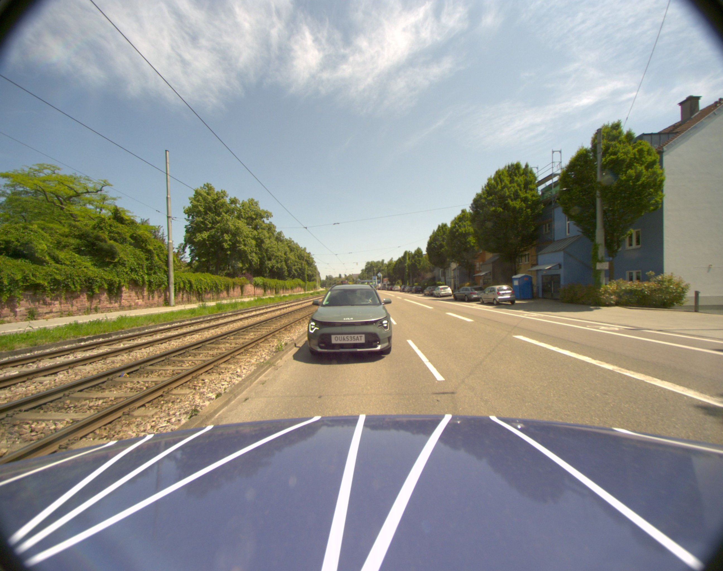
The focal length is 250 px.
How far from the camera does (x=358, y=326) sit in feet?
16.3

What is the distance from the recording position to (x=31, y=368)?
580 cm

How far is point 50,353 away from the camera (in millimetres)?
6805

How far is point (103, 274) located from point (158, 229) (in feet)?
68.4

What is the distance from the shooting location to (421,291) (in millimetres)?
51169

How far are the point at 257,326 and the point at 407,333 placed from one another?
20.8 ft

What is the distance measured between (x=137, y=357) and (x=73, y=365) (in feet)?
3.89

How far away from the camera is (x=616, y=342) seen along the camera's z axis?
22.8ft

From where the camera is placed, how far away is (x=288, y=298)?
1170 inches

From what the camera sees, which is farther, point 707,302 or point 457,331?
point 707,302

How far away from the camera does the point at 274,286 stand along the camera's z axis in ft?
147

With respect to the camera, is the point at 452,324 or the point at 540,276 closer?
the point at 452,324

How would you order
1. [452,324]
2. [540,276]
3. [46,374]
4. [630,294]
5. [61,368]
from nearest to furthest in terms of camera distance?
[46,374], [61,368], [452,324], [630,294], [540,276]

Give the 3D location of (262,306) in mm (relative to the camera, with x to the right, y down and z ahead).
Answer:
(-8265, 1457, 20801)

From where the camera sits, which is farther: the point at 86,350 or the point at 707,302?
the point at 707,302

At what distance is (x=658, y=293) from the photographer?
48.0 ft

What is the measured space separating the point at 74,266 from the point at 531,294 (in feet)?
102

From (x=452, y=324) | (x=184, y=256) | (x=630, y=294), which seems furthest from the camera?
(x=184, y=256)

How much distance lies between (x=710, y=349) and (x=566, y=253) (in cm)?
1552

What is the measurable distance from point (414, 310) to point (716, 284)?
18040mm

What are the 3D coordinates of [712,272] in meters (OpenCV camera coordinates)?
(20.85, -0.94, 15.15)

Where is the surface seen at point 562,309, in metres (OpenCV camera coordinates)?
(12.28, 1.31, 15.62)

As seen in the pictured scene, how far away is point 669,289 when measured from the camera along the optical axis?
573 inches
